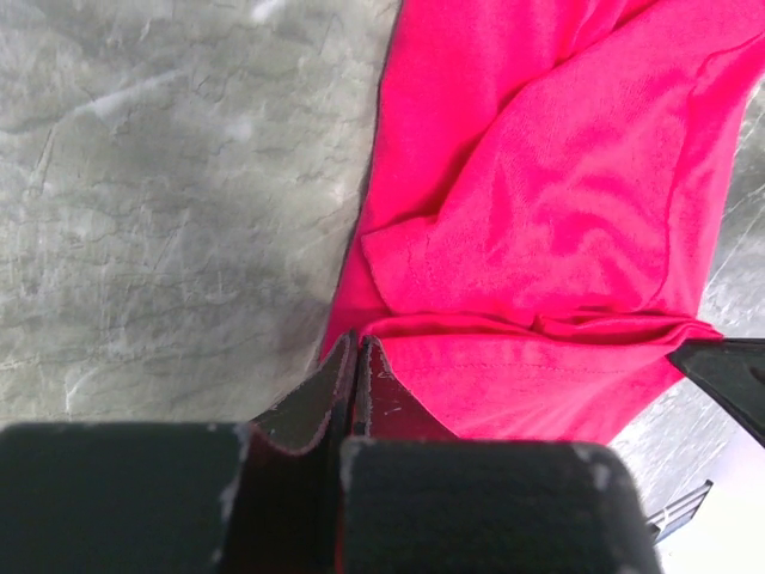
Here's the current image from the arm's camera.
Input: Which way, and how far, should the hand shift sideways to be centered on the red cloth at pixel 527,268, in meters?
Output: 0.068 right
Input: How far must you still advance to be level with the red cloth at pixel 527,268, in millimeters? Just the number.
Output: 53
